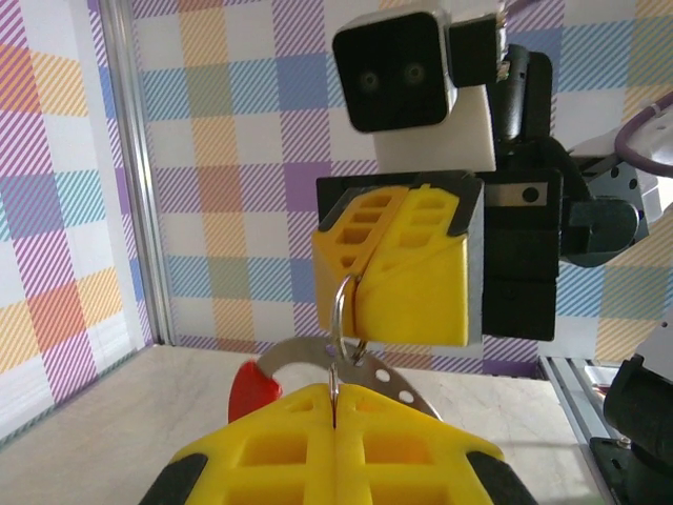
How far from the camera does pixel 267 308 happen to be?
32.29 inches

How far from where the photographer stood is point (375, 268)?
0.111 m

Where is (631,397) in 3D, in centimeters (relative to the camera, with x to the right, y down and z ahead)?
(27.0, 12.8, 36.6)

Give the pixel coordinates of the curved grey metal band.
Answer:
(398, 385)

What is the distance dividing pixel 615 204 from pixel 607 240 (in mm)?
21

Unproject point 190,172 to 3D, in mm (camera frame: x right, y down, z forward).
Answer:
(-268, -157, 790)

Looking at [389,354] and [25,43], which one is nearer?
[25,43]

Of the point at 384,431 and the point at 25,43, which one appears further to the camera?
the point at 25,43

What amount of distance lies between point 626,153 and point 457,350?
1.740 ft

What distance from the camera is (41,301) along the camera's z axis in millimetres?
623

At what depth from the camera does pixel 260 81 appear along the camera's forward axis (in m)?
0.715

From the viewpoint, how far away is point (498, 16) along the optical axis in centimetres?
14.2

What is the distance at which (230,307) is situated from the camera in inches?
33.12

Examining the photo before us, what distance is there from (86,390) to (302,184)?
0.500 m

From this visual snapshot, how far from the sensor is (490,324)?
167 millimetres

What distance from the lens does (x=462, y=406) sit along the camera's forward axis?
57.6 centimetres

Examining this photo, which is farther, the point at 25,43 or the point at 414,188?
the point at 25,43

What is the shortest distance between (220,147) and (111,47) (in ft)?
0.844
